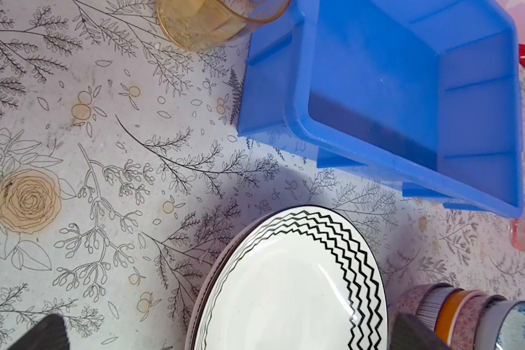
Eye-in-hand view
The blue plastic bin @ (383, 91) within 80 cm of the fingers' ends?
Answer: Yes.
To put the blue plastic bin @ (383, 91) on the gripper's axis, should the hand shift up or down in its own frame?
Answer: It's down in the gripper's frame.
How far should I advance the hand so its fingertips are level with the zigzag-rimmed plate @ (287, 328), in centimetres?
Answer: 13.6 cm ahead.
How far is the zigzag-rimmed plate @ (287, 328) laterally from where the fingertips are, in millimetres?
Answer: Maybe 52 mm to the right.
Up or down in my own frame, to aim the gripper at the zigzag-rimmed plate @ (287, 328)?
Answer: Shift down.
